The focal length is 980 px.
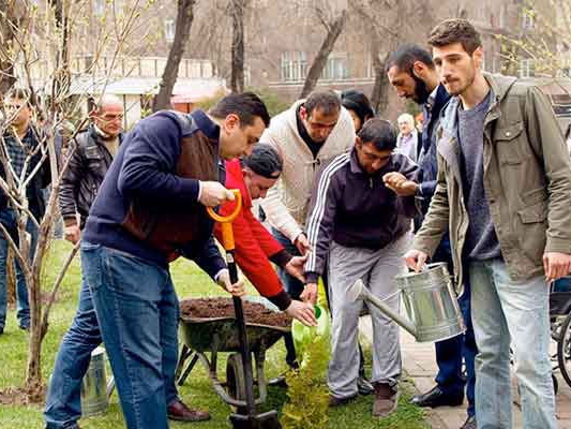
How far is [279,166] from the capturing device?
16.8ft

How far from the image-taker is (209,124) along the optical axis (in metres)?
4.09

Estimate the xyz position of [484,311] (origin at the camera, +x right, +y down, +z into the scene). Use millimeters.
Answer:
(877, 427, 4291)

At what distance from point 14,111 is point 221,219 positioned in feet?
6.46

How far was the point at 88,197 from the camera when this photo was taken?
6339 millimetres

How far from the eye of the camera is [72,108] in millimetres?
5596

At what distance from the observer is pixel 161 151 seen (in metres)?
3.89

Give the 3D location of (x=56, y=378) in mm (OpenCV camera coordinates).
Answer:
(-1102, 786, 4712)

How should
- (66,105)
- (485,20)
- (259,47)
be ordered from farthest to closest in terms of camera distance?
1. (259,47)
2. (485,20)
3. (66,105)

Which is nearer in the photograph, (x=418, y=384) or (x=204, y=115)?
(x=204, y=115)

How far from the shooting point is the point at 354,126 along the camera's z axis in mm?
5929

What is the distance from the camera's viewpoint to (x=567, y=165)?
391 cm

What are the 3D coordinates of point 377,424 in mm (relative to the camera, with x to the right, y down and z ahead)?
(497, 1129, 5260)

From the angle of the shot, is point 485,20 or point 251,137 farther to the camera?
point 485,20

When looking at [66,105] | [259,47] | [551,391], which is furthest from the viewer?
[259,47]

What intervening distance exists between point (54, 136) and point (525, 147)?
2654mm

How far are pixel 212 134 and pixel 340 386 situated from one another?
204 cm

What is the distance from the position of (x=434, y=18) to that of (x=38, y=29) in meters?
16.3

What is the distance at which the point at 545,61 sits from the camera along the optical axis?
852 centimetres

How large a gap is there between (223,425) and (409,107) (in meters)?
25.6

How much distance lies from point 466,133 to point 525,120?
290mm

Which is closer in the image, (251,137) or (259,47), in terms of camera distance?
(251,137)

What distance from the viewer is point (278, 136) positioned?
19.0 feet
